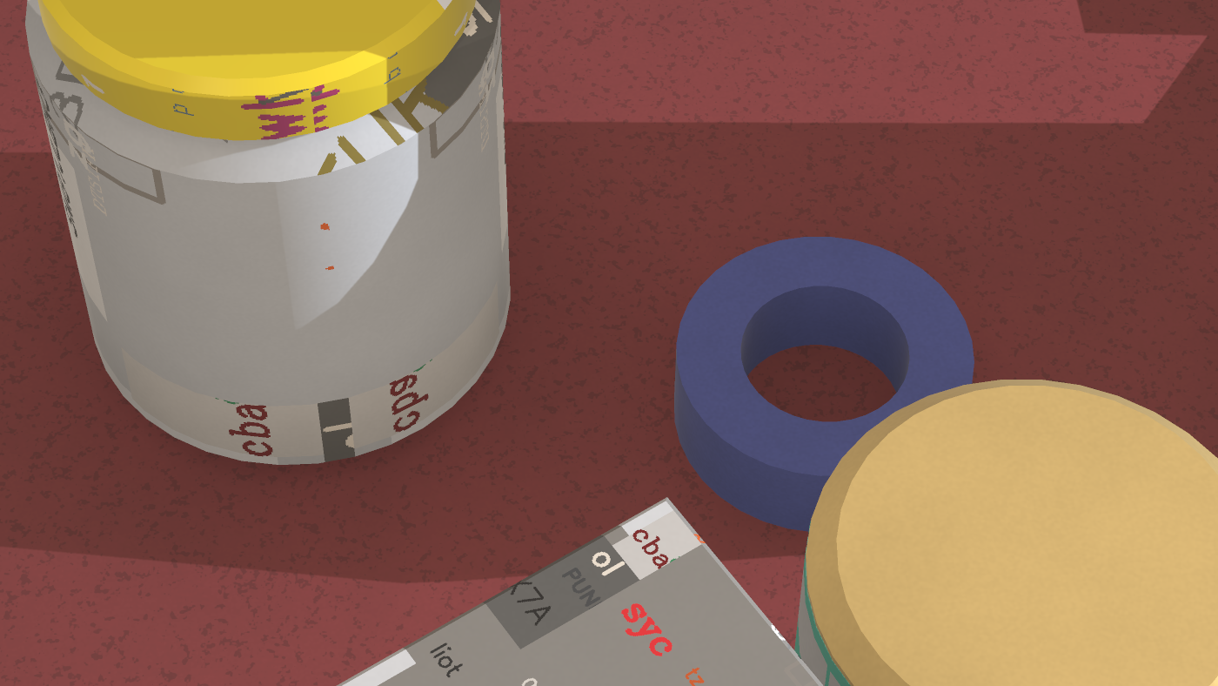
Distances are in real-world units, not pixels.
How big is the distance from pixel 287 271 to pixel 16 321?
0.10m

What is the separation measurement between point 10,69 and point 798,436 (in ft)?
0.64

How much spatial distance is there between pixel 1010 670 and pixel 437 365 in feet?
0.59

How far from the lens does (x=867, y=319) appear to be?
1.863ft

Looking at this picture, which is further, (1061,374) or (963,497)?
(1061,374)

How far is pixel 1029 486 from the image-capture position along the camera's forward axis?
1.355ft

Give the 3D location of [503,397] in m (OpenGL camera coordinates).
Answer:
(-0.021, -0.011, -0.572)

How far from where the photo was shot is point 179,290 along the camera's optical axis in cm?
51.6

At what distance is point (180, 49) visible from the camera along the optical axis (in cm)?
47.9

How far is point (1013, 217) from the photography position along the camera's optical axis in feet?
1.97

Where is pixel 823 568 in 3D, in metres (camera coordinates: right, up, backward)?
(0.030, -0.031, -0.407)

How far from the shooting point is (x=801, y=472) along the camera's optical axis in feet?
1.77

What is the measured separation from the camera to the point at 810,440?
54.3 centimetres

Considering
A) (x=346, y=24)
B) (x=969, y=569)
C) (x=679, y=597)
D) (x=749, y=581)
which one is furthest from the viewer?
(x=749, y=581)

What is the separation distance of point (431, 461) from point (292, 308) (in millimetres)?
59

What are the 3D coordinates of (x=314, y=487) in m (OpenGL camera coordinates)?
(-0.056, -0.028, -0.559)

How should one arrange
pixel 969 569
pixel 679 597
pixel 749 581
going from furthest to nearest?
1. pixel 749 581
2. pixel 969 569
3. pixel 679 597

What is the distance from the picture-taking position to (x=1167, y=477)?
41.4 cm

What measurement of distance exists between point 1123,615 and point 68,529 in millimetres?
230

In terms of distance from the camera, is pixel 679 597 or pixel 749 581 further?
pixel 749 581

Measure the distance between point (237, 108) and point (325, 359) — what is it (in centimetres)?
6.7

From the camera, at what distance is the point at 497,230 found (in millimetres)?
546
